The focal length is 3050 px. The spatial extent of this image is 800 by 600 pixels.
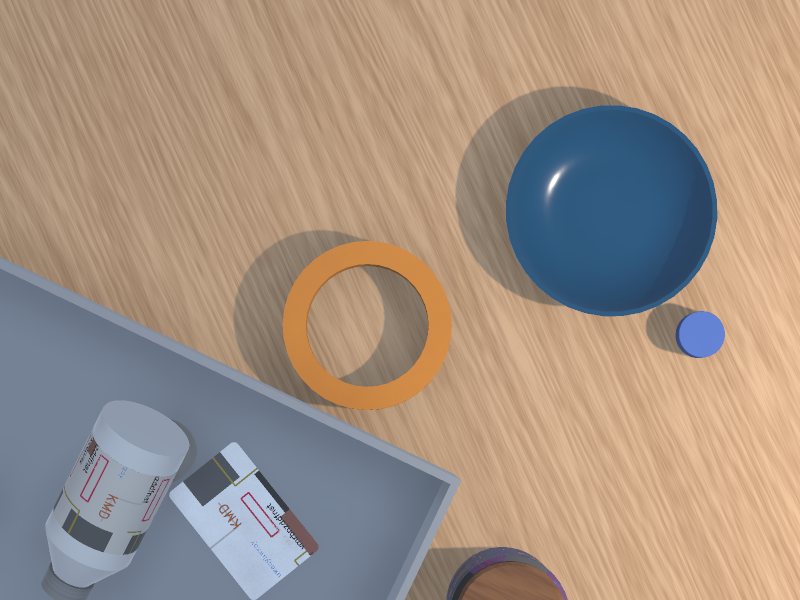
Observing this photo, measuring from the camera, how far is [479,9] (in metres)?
1.92

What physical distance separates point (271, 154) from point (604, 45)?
0.22 metres

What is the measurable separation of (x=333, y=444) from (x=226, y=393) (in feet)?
0.24

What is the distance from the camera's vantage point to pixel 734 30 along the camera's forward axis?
1.92 metres

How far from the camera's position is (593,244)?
1.91 m

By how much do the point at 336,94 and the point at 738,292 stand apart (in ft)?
0.92

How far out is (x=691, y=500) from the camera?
190.6 centimetres

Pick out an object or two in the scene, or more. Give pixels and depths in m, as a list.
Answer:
- cylinder (700, 334): 1.887 m

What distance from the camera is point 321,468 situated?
190.3cm

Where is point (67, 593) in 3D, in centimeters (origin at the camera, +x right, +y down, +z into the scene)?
(-20.3, 17.9, 185.8)

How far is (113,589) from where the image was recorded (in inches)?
74.81

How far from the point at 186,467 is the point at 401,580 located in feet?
0.61

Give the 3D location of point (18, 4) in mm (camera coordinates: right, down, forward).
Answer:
(-240, -186, 1918)

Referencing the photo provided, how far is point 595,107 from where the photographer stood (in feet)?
6.19

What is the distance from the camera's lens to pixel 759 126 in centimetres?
191.5
